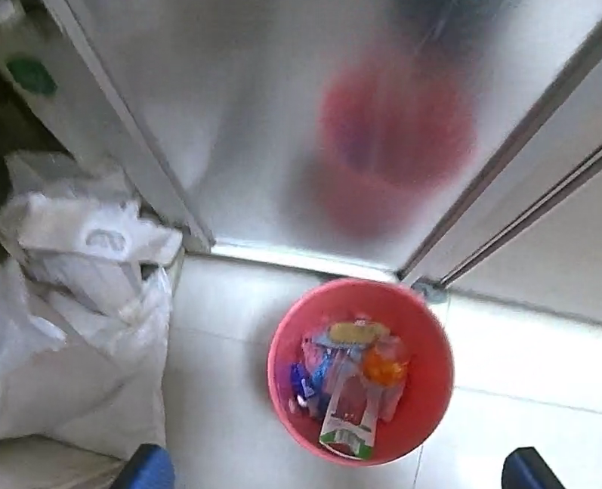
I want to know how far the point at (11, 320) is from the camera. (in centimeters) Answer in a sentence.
From where the picture was taken, the point at (11, 320) is about 34.4 cm away.
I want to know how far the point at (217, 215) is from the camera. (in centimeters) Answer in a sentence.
From where the picture was taken, the point at (217, 215) is about 59.0 cm away.
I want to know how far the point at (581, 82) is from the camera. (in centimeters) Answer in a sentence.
From where the picture was taken, the point at (581, 82) is about 22.0 cm away.
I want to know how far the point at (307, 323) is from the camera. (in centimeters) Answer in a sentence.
From where the picture was taken, the point at (307, 323) is about 60.6 cm away.
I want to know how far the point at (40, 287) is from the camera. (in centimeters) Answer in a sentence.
From where the picture was taken, the point at (40, 287) is about 47.8 cm away.
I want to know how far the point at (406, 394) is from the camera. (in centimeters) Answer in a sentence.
From where the picture was taken, the point at (406, 394) is about 60.3 cm away.
